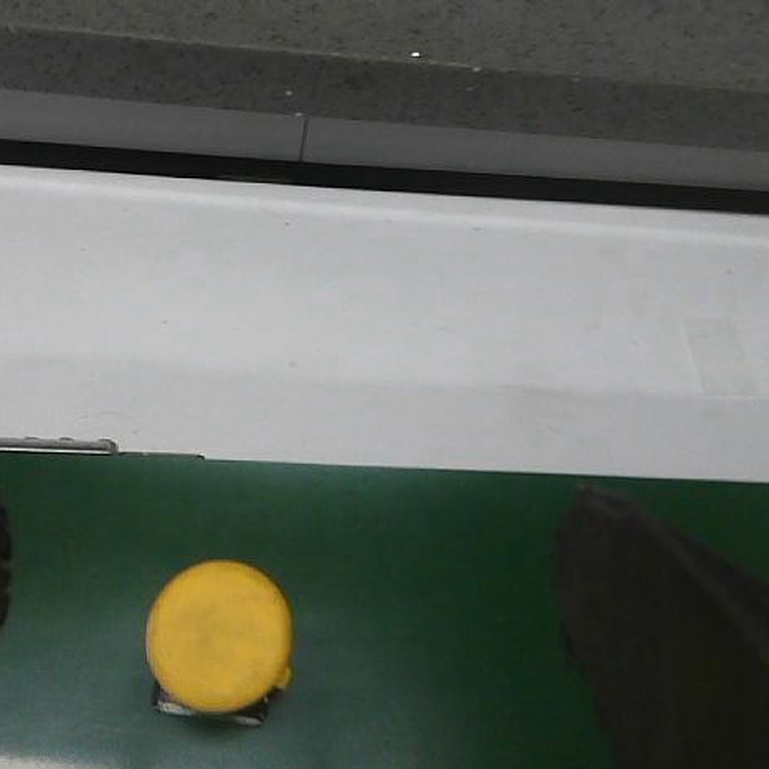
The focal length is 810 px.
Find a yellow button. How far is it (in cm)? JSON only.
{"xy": [221, 619], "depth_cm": 21.3}
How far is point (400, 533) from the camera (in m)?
0.30
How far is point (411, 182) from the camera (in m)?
0.47
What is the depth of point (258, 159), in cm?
46.2
